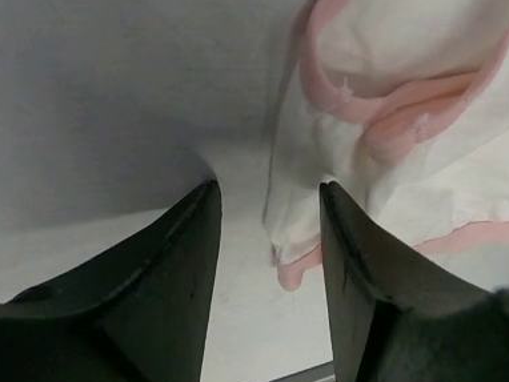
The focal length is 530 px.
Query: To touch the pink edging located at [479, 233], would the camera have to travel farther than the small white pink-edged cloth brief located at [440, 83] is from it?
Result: yes
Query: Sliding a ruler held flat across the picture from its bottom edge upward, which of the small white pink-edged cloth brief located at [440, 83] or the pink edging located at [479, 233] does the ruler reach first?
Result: the pink edging
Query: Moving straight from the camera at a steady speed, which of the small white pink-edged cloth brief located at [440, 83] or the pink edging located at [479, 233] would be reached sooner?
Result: the small white pink-edged cloth brief
